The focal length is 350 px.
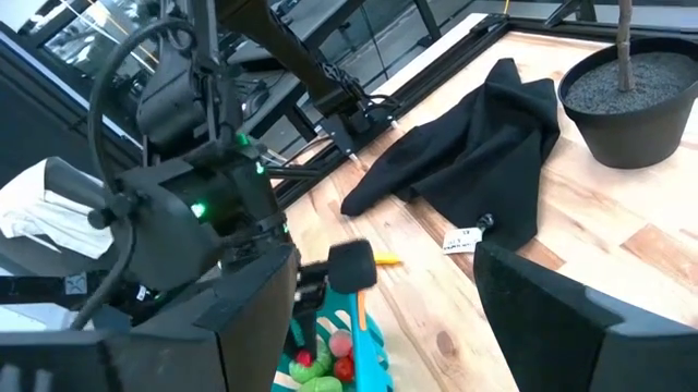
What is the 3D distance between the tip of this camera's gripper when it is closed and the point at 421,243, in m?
0.392

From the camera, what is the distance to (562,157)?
1.495ft

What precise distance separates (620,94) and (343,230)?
41.3 cm

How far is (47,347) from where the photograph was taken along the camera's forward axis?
3.5 centimetres

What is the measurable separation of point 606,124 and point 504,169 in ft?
0.460

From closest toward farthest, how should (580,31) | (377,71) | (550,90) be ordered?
(550,90) < (580,31) < (377,71)

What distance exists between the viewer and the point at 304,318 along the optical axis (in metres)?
0.324

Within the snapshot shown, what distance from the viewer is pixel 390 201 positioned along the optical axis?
581 millimetres

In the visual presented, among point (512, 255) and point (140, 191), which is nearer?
point (512, 255)

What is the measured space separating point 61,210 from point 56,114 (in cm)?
122.7

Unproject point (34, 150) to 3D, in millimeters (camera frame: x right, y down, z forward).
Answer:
(-2022, -289, 2201)

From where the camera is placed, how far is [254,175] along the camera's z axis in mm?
286

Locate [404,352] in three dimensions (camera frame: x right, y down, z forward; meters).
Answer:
(0.055, 0.177, 0.400)

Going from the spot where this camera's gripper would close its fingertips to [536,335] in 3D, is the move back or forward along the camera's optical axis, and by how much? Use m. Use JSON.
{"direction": "back", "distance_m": 0.034}

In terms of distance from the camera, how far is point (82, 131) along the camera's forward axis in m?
0.574

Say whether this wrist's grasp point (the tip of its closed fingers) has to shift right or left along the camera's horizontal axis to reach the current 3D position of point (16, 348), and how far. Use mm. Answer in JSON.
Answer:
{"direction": "left", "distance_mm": 44}

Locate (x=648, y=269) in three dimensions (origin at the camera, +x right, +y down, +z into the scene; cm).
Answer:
(27.1, 6.8, 32.4)

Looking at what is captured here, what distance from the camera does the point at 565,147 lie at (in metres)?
0.463

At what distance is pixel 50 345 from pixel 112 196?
0.698ft

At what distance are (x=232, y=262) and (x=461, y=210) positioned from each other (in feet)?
1.050

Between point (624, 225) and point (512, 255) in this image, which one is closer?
point (512, 255)

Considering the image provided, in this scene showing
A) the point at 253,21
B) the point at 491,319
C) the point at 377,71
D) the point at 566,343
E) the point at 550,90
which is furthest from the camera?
the point at 377,71

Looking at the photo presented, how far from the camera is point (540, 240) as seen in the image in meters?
0.400

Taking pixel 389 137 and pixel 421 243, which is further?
pixel 389 137

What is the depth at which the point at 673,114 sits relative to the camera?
327 mm

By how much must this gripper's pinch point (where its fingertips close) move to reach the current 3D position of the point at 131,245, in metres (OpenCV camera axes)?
(-0.150, 0.012, 0.109)

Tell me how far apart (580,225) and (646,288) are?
0.087m
